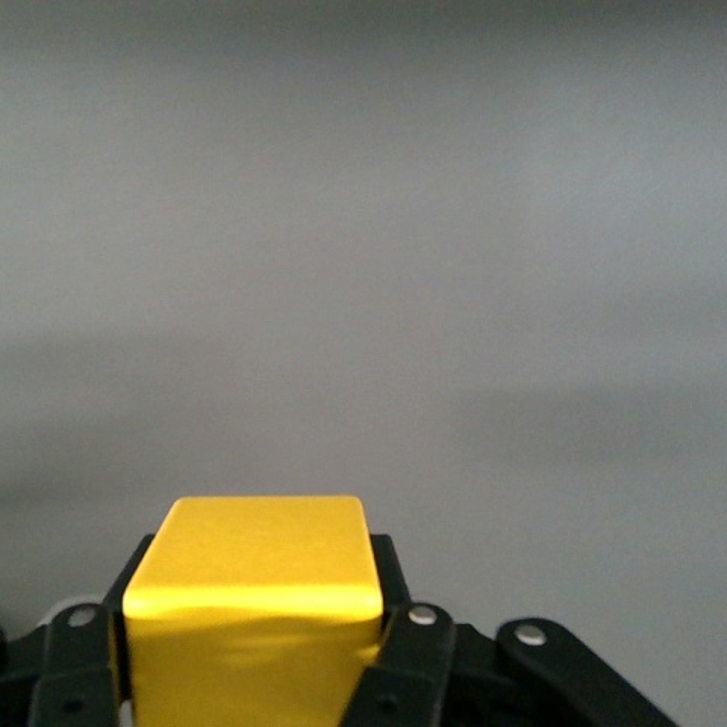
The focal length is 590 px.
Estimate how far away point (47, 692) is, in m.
0.088
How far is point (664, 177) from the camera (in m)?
0.387
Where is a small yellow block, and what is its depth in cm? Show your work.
Pixel: (253, 605)
Endpoints: (124, 613), (380, 610)
Apparent size = √((380 - 124)² + (613 - 610)²) = 256 px
Physical size ≈ 4.9 cm
Depth = focal length × physical size / apparent size = 590 × 4.9 / 256 = 11.3 cm
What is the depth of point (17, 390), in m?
0.424
